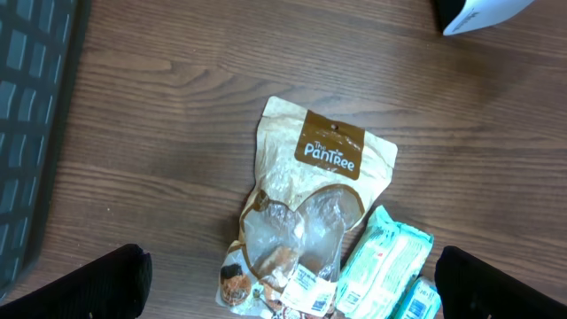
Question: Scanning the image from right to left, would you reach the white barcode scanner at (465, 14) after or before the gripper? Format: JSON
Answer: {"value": "before"}

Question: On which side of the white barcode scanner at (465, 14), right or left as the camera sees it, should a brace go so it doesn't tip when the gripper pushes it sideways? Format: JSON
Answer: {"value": "right"}

